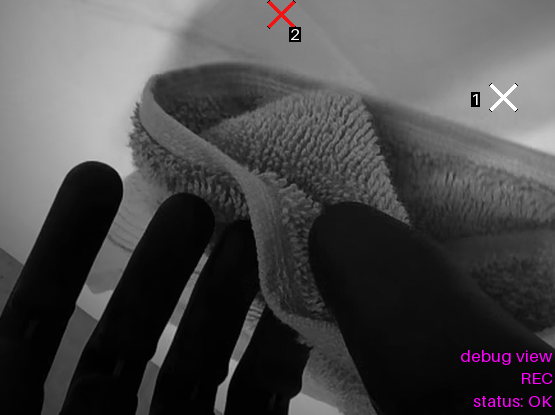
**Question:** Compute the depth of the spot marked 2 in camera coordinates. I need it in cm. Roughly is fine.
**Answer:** 16 cm

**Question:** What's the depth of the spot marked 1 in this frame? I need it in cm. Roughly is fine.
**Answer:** 15 cm

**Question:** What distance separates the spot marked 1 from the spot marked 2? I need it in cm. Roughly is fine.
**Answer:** 7 cm

